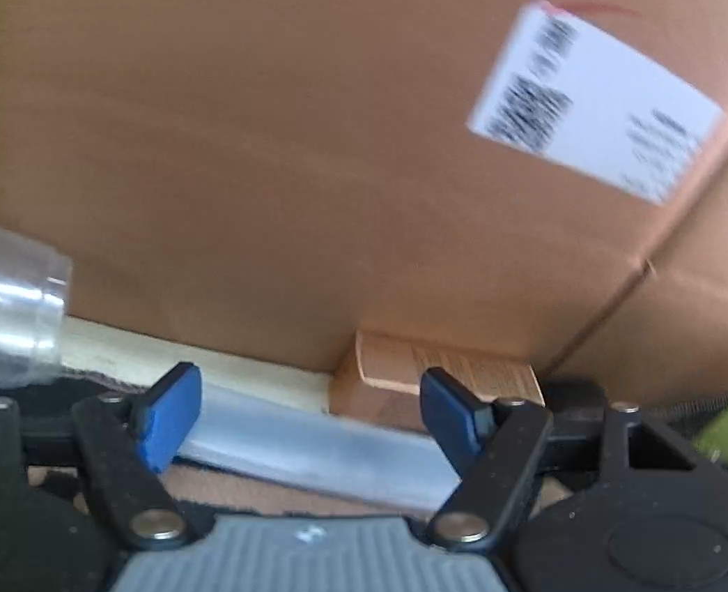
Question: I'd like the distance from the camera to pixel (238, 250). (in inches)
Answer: 8.7 inches, roughly.

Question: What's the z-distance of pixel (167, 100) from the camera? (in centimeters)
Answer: Estimated at 16.7 centimeters.

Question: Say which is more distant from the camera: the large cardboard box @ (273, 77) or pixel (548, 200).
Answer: It's pixel (548, 200).

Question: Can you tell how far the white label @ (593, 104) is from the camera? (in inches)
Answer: It's about 7.4 inches away.

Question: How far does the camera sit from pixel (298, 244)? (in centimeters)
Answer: That's 22.2 centimeters.

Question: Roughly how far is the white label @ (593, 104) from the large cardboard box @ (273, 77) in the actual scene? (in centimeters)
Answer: Just about 12.8 centimeters.

